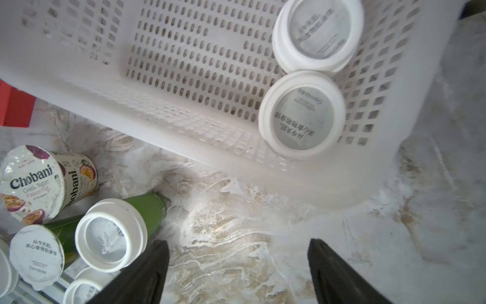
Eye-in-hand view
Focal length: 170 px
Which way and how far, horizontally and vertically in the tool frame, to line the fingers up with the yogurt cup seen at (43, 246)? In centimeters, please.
Shift 23.7 cm left and 9.8 cm down.
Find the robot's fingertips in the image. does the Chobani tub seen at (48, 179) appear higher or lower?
The Chobani tub seen at (48, 179) is higher in the image.
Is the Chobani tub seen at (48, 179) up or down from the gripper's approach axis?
Go down.
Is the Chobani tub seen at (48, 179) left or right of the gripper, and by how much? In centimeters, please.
From here, 23.8 cm left.
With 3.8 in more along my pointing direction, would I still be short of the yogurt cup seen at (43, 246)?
no
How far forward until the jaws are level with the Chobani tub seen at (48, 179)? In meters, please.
0.109 m in the pointing direction.
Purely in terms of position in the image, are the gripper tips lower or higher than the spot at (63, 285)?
The gripper tips are higher in the image.
